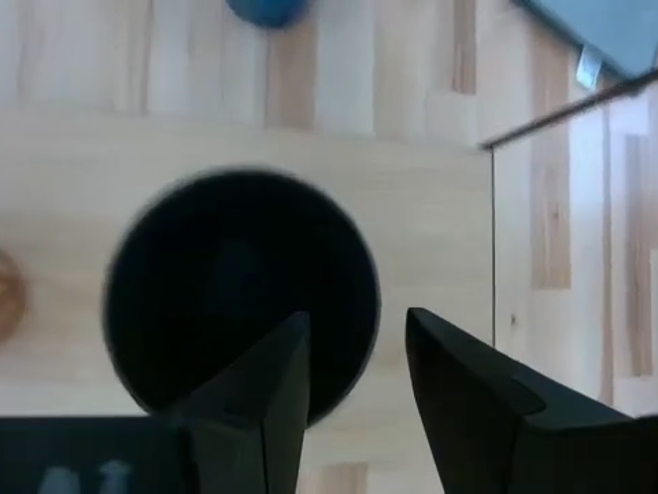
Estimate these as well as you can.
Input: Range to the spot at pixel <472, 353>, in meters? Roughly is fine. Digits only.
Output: 0.08
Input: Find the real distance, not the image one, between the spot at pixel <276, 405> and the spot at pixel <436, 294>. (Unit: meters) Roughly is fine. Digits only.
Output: 0.23
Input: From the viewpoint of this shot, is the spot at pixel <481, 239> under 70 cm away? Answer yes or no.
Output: Yes.
